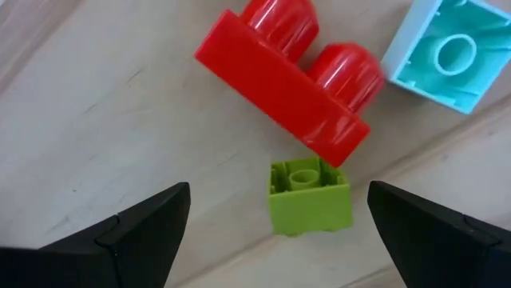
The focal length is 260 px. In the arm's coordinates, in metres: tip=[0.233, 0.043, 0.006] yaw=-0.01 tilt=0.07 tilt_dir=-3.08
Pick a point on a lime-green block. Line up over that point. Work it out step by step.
Lime-green block: at (308, 196)
Where the gripper would land: (281, 191)
Gap right in the image ≈ 0.010 m
Gap up in the image ≈ 0.004 m
Image right, in the arm's axes = (cos(yaw), sin(yaw)) = (cos(-0.01), sin(-0.01)) = (1.000, -0.010)
Image up, in the arm's axes = (-sin(yaw), cos(yaw)) = (0.010, 1.000)
Move = gap right · image right + gap up · image up = 0.010 · (1.000, -0.010) + 0.004 · (0.010, 1.000) = (0.010, 0.004) m
Goal = tip + move = (0.233, 0.043) + (0.010, 0.004) = (0.243, 0.047) m
Distance to move = √(0.010² + 0.004²) = 0.011 m
Lined up already (within 0.02 m)? 0.011 < 0.02, so yes
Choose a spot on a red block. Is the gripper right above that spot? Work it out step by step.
Red block: at (288, 76)
Where the gripper would land: (281, 191)
Gap right in the image ≈ 0.001 m
Gap up in the image ≈ 0.048 m
Image right, in the arm's axes = (cos(yaw), sin(yaw)) = (cos(-0.01), sin(-0.01)) = (1.000, -0.010)
Image up, in the arm's axes = (-sin(yaw), cos(yaw)) = (0.010, 1.000)
Move = gap right · image right + gap up · image up = 0.001 · (1.000, -0.010) + 0.048 · (0.010, 1.000) = (0.001, 0.048) m
Goal = tip + move = (0.233, 0.043) + (0.001, 0.048) = (0.234, 0.091) m
Distance to move = √(0.001² + 0.048²) = 0.048 m
Lined up (within 0.02 m)? 0.048 ≥ 0.02, so no
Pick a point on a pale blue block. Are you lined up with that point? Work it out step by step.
Pale blue block: at (443, 52)
Where the gripper would land: (281, 191)
Gap right in the image ≈ 0.054 m
Gap up in the image ≈ 0.056 m
Image right, in the arm's axes = (cos(yaw), sin(yaw)) = (cos(-0.01), sin(-0.01)) = (1.000, -0.010)
Image up, in the arm's axes = (-sin(yaw), cos(yaw)) = (0.010, 1.000)
Move = gap right · image right + gap up · image up = 0.054 · (1.000, -0.010) + 0.056 · (0.010, 1.000) = (0.055, 0.055) m
Goal = tip + move = (0.233, 0.043) + (0.055, 0.055) = (0.288, 0.098) m
Distance to move = √(0.055² + 0.055²) = 0.078 m
Lined up (within 0.02 m)? 0.078 ≥ 0.02, so no
